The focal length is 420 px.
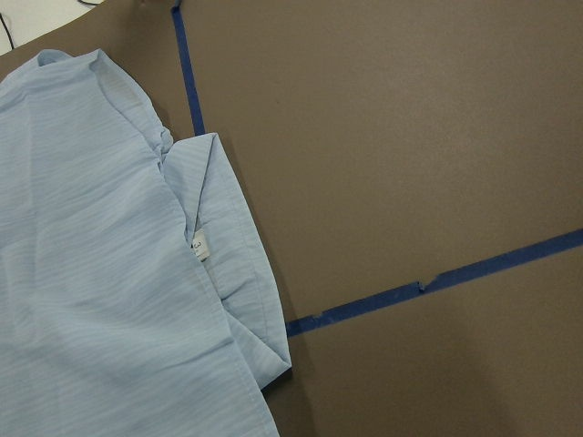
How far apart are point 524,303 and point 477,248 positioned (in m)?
0.042

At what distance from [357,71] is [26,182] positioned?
0.327 m

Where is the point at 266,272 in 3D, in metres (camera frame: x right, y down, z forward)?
(-0.019, 0.040, 0.306)

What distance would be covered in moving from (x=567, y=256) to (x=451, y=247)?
6.8 cm

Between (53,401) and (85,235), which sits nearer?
(53,401)

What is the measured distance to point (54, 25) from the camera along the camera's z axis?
66.2 centimetres

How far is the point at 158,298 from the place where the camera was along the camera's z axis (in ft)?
1.058

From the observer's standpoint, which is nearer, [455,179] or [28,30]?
[455,179]

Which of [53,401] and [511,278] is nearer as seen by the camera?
[511,278]

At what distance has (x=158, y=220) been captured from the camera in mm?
349

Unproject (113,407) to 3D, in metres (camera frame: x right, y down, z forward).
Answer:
(-0.126, 0.134, 0.295)

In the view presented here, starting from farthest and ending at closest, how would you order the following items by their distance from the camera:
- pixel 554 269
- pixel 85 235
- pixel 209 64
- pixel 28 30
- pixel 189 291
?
pixel 28 30 → pixel 209 64 → pixel 85 235 → pixel 189 291 → pixel 554 269

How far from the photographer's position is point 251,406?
10.48 inches

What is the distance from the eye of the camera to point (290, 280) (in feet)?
0.993

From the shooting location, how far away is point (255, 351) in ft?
0.926

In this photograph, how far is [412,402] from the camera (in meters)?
0.255

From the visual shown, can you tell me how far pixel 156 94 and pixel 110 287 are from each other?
186 mm

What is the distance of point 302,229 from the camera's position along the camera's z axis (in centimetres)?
31.4

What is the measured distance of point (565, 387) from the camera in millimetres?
237

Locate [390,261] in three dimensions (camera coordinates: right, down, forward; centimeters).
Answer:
(6.7, 3.1, 28.8)

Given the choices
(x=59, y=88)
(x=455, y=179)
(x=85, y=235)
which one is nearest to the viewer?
(x=455, y=179)

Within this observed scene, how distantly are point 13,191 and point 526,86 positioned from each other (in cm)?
45.7

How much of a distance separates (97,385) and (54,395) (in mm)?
40
